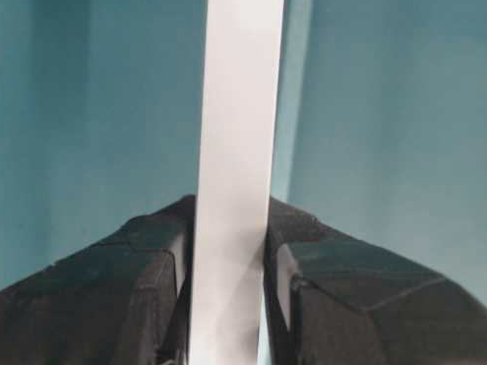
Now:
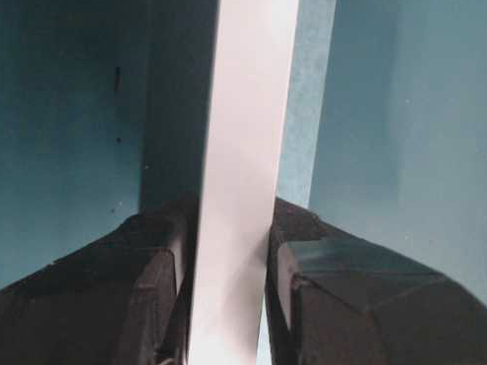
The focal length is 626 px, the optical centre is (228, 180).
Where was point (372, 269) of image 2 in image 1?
on the gripper
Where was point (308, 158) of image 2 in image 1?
[296, 100]
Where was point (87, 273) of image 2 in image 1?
on the gripper
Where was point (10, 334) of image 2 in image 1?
on the gripper
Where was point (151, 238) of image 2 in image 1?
on the gripper
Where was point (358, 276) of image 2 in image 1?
on the gripper
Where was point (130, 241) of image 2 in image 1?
on the gripper
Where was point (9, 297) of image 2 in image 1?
on the gripper
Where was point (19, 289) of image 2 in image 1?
on the gripper
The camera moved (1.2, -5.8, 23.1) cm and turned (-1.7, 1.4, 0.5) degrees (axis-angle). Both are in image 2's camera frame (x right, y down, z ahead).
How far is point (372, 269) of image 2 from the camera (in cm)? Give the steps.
Same point in image 1: it moves with the camera, so can't triangulate
Estimated depth ~ 10.9 cm
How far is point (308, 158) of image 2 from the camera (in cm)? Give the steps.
Same point in image 1: (296, 100)
Lens distortion: small
Without the rotation = (296, 100) rotated by (1.7, -1.4, -0.5) degrees = (280, 81)
Disparity in y = 81 - 158 = -77 px
Pixels from centre = 81 - 180 = -99 px
Depth = (focal length * move down - pixels from centre * move ahead) / disparity = (626 * (-5.8) - (-99) * 23.1) / (-77) = (-3630.8 - (-2286.9)) / (-77) = -1343.9 / (-77) = 17.5 cm
